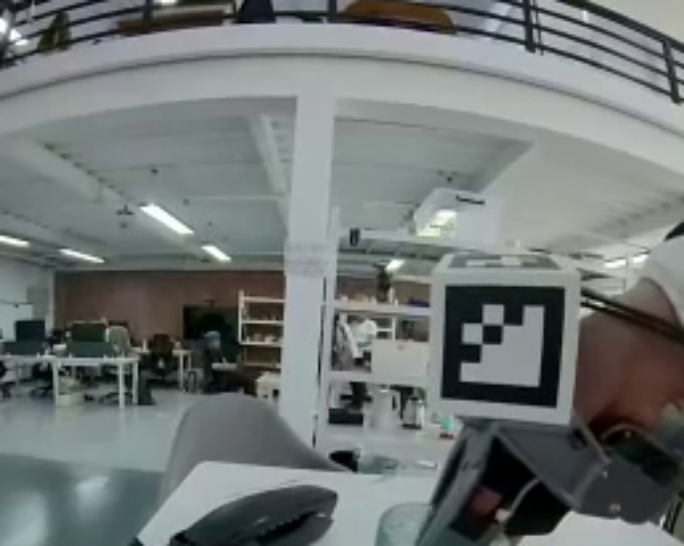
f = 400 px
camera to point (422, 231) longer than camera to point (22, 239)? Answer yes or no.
no
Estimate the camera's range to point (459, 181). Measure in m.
4.06
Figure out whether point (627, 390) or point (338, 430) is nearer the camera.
point (627, 390)
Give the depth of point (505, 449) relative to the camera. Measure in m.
0.18
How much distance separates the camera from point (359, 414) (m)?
2.82
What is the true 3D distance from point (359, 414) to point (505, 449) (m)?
2.81
